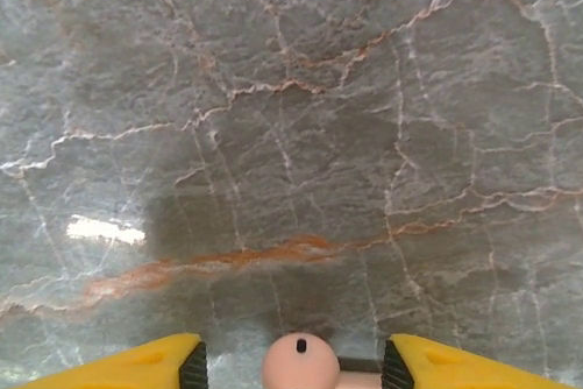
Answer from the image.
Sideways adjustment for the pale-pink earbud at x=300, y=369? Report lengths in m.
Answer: right: 0.001 m
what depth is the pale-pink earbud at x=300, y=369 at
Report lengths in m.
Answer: 0.088 m
